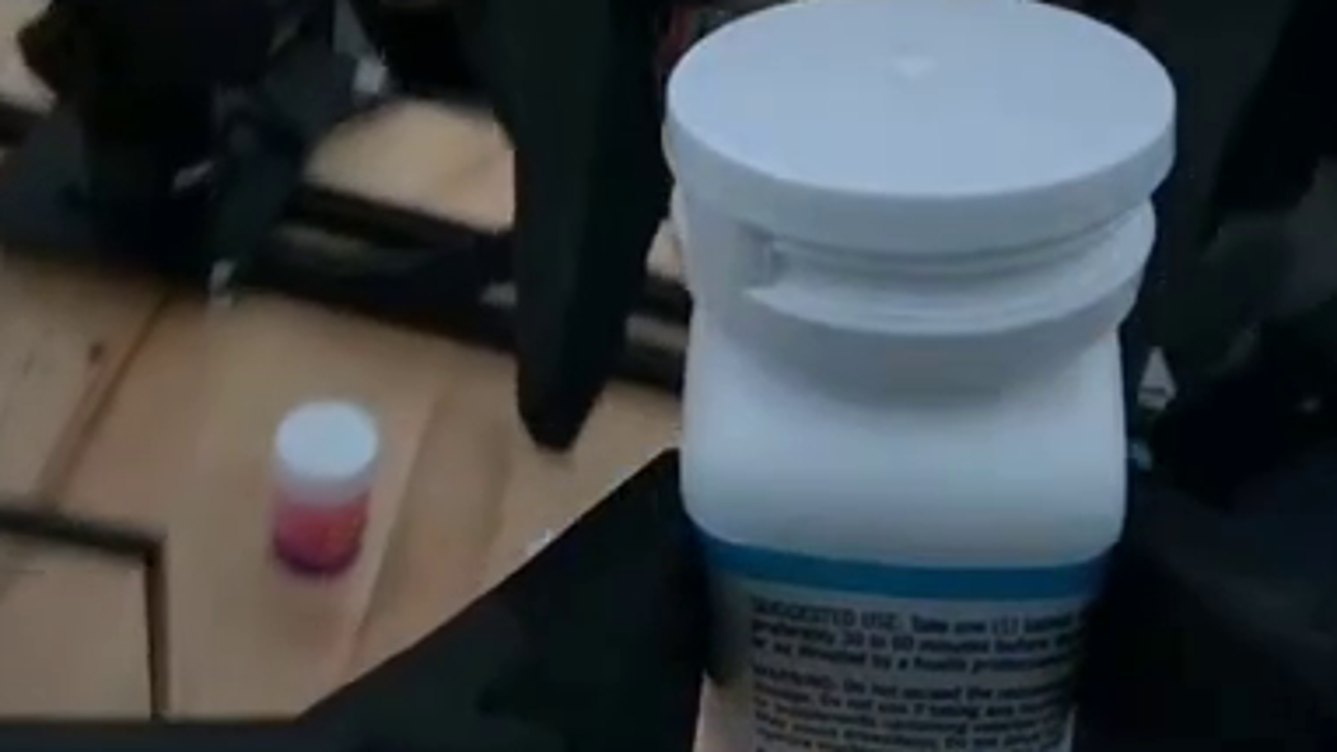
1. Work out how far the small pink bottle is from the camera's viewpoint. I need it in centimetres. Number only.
44.3
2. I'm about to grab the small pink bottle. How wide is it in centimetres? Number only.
3.5
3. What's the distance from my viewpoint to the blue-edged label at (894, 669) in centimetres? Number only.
9.0
